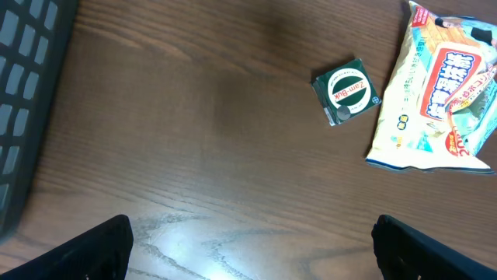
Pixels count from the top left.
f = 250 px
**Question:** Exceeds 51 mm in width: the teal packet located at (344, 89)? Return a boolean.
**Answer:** true

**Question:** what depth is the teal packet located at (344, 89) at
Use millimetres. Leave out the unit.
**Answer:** 304

